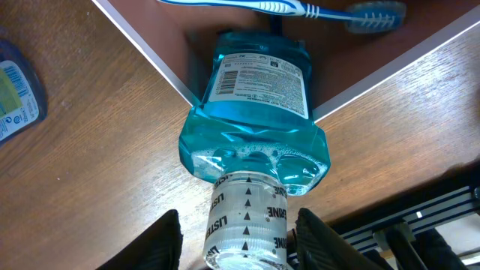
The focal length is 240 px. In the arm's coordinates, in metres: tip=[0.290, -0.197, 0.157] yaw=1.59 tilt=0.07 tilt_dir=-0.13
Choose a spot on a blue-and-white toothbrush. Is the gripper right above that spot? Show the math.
Blue-and-white toothbrush: pixel (370, 17)
Going straight down, the gripper lands at: (242, 84)
Error right in the picture ~ 0.088 m
Error up in the picture ~ 0.064 m
Picture right, in the arm's axes = (cos(yaw), sin(yaw)) = (cos(1.59), sin(1.59)) = (-0.019, 1.000)
Picture up, in the arm's axes = (-sin(yaw), cos(yaw)) = (-1.000, -0.019)
Move = error right * picture right + error up * picture up = 0.088 * (-0.019, 1.000) + 0.064 * (-1.000, -0.019) = (-0.066, 0.087) m
New position = tip + move = (0.290, -0.197) + (-0.066, 0.087) = (0.224, -0.110) m
Distance to move = sqrt((-0.066)**2 + 0.087**2) = 0.109 m
Lined up (within 0.02 m)? 0.109 >= 0.02, so no
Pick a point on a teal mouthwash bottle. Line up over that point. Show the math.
Teal mouthwash bottle: pixel (252, 142)
Going straight down, the gripper lands at: (242, 84)
Error right in the picture ~ 0.006 m
Error up in the picture ~ 0.019 m, ignoring height (the point only appears below the landing spot because of the viewpoint)
Picture right, in the arm's axes = (cos(yaw), sin(yaw)) = (cos(1.59), sin(1.59)) = (-0.019, 1.000)
Picture up, in the arm's axes = (-sin(yaw), cos(yaw)) = (-1.000, -0.019)
Move = error right * picture right + error up * picture up = 0.006 * (-0.019, 1.000) + 0.019 * (-1.000, -0.019) = (-0.019, 0.006) m
New position = tip + move = (0.290, -0.197) + (-0.019, 0.006) = (0.271, -0.191) m
Distance to move = sqrt((-0.019)**2 + 0.006**2) = 0.01992 m
Lined up already (within 0.02 m)? 0.01992 < 0.02, so yes
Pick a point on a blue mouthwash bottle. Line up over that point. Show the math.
Blue mouthwash bottle: pixel (22, 94)
Going straight down, the gripper lands at: (242, 84)
Error right in the picture ~ -0.196 m
Error up in the picture ~ 0.000 m
Picture right, in the arm's axes = (cos(yaw), sin(yaw)) = (cos(1.59), sin(1.59)) = (-0.019, 1.000)
Picture up, in the arm's axes = (-sin(yaw), cos(yaw)) = (-1.000, -0.019)
Move = error right * picture right + error up * picture up = -0.196 * (-0.019, 1.000) + 0.000 * (-1.000, -0.019) = (0.004, -0.196) m
New position = tip + move = (0.290, -0.197) + (0.004, -0.196) = (0.294, -0.393) m
Distance to move = sqrt(0.004**2 + (-0.196)**2) = 0.196 m
Lined up already (within 0.02 m)? 0.196 >= 0.02, so no
